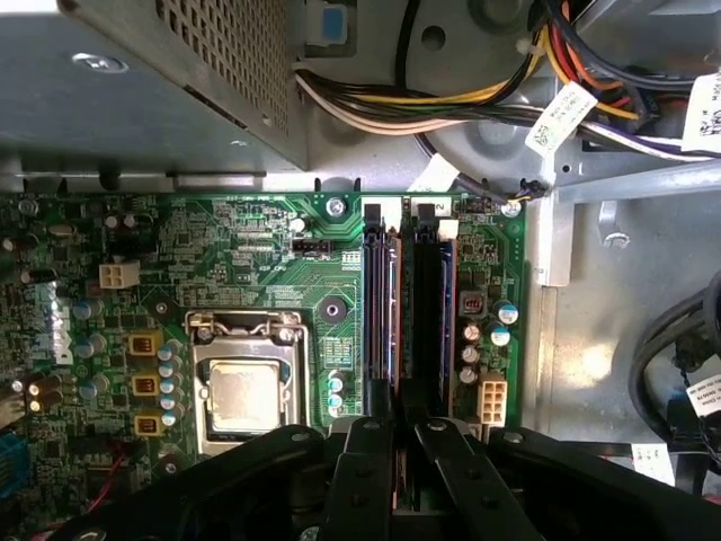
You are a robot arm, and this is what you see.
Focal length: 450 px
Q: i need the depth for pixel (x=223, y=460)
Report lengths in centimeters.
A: 9.7 cm
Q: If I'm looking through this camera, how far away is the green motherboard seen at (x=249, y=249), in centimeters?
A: 18.9 cm
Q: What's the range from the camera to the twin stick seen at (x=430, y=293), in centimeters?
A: 16.7 cm
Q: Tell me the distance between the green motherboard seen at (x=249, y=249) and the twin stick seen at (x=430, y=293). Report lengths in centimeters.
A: 7.9 cm
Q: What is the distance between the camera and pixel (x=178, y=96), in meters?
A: 0.073 m
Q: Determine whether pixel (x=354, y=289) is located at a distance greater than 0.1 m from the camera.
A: yes
